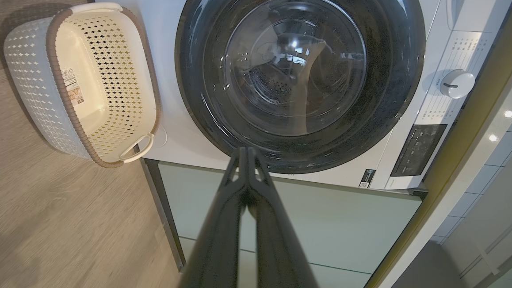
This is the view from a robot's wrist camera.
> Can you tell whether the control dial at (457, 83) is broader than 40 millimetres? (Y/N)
Y
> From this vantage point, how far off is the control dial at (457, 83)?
0.424 metres
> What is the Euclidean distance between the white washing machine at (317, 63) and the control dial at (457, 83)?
0.283 metres
